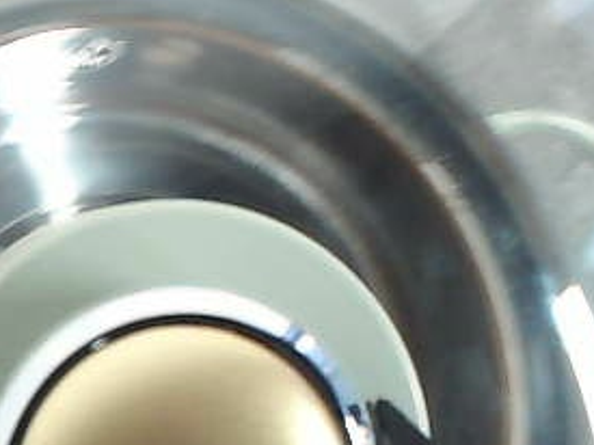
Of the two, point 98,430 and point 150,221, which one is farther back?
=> point 150,221
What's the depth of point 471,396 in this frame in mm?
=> 288
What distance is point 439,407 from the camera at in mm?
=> 291
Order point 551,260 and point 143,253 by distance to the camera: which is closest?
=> point 143,253
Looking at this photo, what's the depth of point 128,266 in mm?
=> 131
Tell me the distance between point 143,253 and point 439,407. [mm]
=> 176
